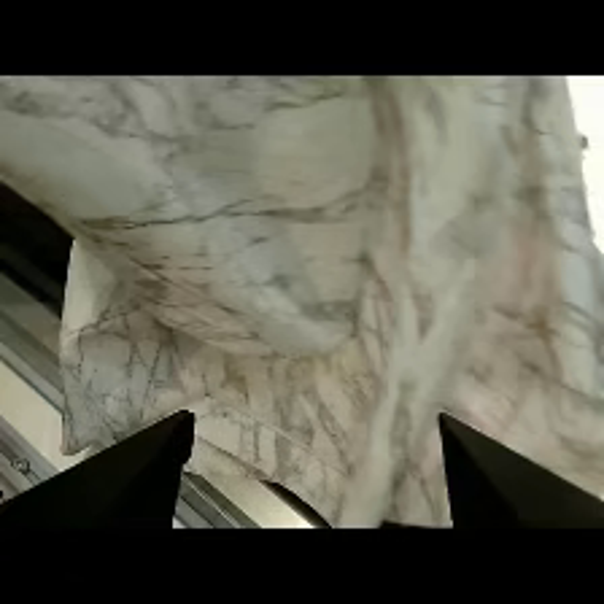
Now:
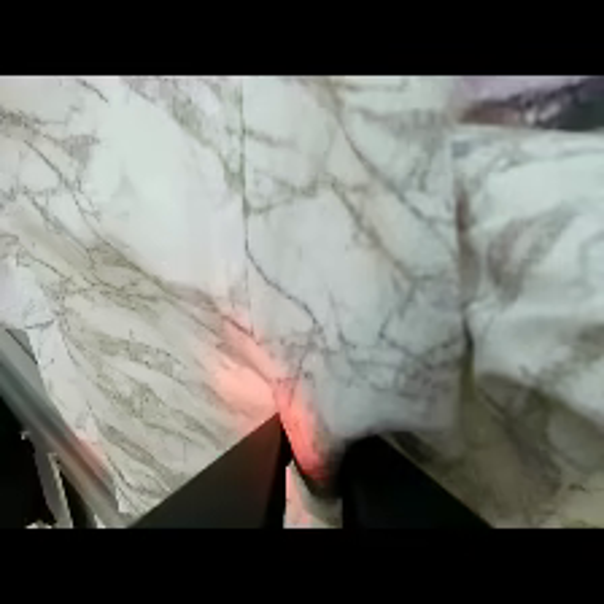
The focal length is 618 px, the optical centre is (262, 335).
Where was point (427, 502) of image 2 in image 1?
on the gripper
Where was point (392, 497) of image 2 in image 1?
on the gripper
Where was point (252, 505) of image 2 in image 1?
on the gripper
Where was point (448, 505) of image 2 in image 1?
on the gripper
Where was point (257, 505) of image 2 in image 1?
on the gripper
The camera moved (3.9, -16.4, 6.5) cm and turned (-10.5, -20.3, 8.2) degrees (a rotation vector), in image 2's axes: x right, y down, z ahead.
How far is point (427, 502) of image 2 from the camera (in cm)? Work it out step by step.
Match in image 1: it moves with the camera, so can't triangulate
Estimated depth ≈ 11.2 cm
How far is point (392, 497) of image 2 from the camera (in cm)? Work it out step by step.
Match in image 1: it moves with the camera, so can't triangulate
Estimated depth ≈ 11.6 cm
